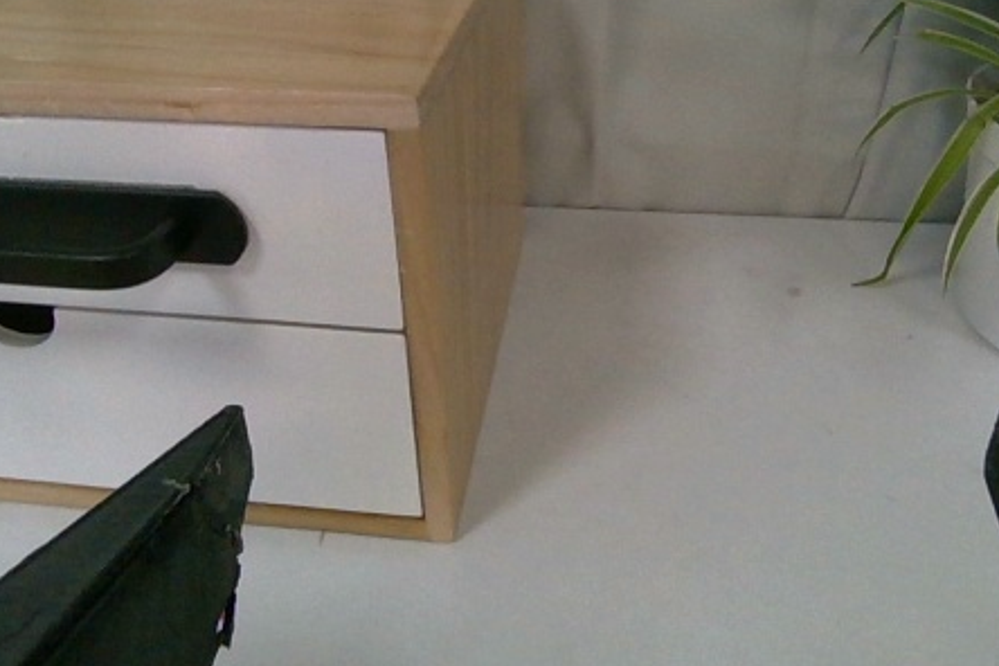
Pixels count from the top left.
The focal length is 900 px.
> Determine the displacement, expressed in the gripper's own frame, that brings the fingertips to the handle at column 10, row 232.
18.0 cm left, 8.0 cm down, 17.8 cm forward
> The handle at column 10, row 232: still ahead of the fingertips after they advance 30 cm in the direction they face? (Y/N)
N
